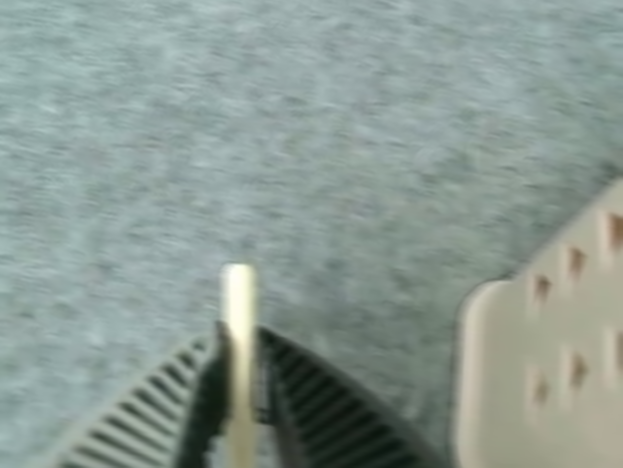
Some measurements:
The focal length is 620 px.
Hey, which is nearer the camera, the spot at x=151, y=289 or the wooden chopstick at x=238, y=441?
The wooden chopstick at x=238, y=441
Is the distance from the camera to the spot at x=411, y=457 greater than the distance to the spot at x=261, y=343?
No
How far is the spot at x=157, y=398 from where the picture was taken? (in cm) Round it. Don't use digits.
Ten centimetres
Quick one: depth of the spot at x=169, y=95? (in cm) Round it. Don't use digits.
Twenty-three centimetres
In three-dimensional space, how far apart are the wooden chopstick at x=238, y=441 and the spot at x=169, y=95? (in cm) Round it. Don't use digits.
Fifteen centimetres
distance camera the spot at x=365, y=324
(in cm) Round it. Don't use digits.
Twenty centimetres
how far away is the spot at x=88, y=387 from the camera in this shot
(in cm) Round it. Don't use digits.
Eighteen centimetres
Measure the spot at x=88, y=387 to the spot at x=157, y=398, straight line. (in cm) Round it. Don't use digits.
Nine centimetres
